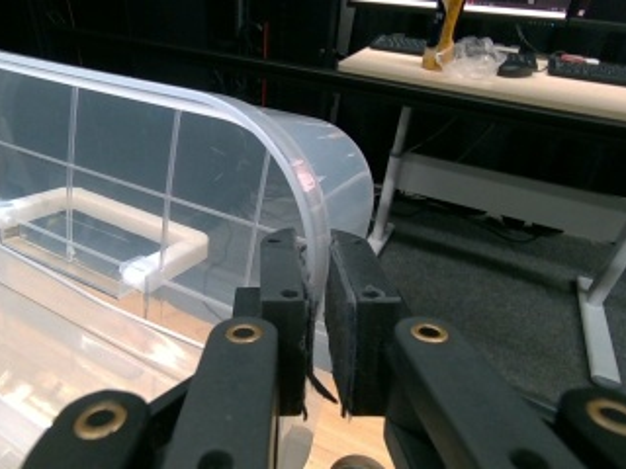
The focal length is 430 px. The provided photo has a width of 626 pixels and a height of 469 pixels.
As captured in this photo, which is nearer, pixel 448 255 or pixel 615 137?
pixel 615 137

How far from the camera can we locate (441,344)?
0.227 ft

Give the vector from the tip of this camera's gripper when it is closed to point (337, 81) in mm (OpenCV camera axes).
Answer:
(53, -347, 838)

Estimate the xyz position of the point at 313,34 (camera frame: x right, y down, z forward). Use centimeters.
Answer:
(0.1, -77.0, 163.6)

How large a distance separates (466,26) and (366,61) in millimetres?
366

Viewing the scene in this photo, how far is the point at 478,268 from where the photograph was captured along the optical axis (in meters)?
1.624

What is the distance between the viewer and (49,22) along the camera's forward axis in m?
1.249

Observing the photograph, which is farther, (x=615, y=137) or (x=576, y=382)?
(x=576, y=382)

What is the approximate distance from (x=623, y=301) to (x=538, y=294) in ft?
0.927

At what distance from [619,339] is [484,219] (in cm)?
64.2

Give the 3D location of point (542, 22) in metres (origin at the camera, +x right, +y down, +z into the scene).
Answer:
(0.605, -0.562, 1.174)

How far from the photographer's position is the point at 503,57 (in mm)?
1081

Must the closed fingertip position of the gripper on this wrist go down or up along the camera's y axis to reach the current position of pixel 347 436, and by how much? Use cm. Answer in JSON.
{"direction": "down", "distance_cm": 15.3}

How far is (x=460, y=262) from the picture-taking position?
1.645 metres

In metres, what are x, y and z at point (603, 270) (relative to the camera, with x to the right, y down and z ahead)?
(0.916, 0.115, 1.423)

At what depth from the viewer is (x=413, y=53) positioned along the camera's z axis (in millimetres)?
1162

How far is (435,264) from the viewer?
1.624 m

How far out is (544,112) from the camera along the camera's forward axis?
32.42 inches

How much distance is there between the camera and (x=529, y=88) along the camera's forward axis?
3.114ft

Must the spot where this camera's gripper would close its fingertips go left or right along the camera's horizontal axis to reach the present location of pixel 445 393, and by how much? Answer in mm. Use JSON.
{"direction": "right", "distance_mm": 19}

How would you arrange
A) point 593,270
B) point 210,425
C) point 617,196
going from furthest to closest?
point 593,270
point 617,196
point 210,425

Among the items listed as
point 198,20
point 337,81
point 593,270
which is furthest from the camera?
point 593,270

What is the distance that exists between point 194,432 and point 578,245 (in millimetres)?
2068

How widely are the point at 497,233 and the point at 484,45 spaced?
101.6 centimetres

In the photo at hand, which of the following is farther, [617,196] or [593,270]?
[593,270]

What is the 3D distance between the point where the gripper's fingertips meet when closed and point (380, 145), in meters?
1.820

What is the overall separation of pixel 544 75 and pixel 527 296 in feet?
2.509
